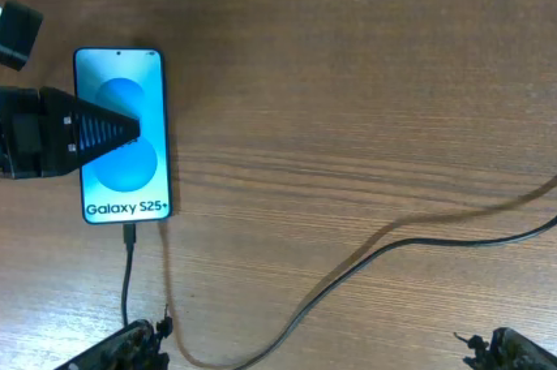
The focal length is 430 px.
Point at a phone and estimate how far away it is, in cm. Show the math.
Position in the image: (119, 73)
Edges: (117, 48), (128, 222)
Size in pixels = √((128 - 117)² + (222 - 48)²) = 174 px
Real size ≈ 16.0 cm
Distance = focal length · real size / size in pixels = 430 · 16.0 / 174 = 39.5 cm
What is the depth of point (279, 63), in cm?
37.5
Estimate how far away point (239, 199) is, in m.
0.384
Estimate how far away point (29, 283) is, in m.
0.444
